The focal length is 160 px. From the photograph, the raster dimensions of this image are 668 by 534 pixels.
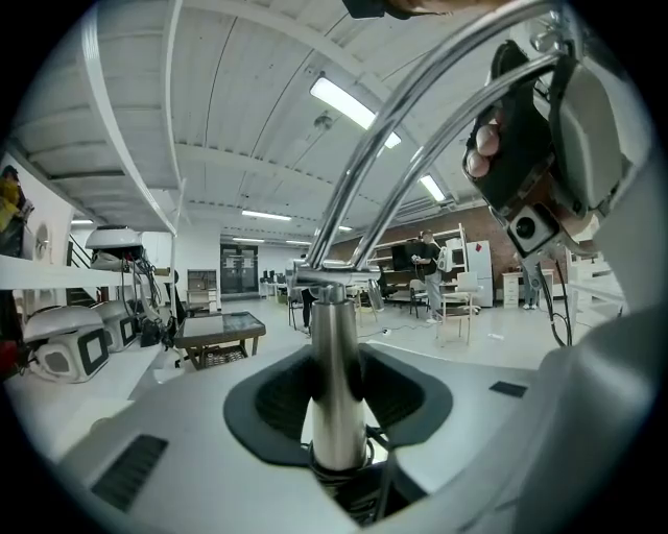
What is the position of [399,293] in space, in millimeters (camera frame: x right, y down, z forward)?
(1936, 821, 4258)

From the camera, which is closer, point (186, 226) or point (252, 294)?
point (186, 226)

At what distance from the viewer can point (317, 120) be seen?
1.21 metres

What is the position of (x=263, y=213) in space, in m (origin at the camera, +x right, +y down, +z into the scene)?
(-1.546, -1.181, 3.333)

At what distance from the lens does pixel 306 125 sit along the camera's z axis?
62.46 inches

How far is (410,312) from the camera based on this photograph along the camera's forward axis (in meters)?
3.23

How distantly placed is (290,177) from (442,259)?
119.84 inches

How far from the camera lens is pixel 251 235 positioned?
4761mm

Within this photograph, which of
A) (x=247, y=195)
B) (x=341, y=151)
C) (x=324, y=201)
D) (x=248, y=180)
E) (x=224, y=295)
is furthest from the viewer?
(x=224, y=295)

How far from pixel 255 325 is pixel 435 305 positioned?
2.87 metres

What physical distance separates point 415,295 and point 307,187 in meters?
3.26

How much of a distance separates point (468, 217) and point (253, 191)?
17.143 ft

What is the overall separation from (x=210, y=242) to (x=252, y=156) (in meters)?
3.21

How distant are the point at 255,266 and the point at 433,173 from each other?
5547 millimetres

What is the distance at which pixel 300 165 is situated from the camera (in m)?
2.39

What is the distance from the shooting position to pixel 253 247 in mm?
5014

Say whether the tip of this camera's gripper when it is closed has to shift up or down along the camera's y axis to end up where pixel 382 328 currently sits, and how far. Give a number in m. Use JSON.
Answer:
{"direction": "down", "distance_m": 1.050}

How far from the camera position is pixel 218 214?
347.2cm

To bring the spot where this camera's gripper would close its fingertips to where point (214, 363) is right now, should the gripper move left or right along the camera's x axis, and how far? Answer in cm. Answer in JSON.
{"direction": "left", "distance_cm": 95.4}

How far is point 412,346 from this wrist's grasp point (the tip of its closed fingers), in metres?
2.17

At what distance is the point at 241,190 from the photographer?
2883 mm

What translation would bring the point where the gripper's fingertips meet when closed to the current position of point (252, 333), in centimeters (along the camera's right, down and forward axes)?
(-56.0, 42.3, 86.8)

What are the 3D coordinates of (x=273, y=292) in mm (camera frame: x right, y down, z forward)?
(-1942, 936, 5104)

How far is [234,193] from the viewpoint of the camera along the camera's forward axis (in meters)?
2.95

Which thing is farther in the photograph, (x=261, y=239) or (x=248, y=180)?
(x=261, y=239)

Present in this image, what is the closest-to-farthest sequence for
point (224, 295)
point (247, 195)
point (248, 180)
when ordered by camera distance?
point (248, 180) → point (247, 195) → point (224, 295)

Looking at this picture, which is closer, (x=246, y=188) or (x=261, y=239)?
(x=246, y=188)
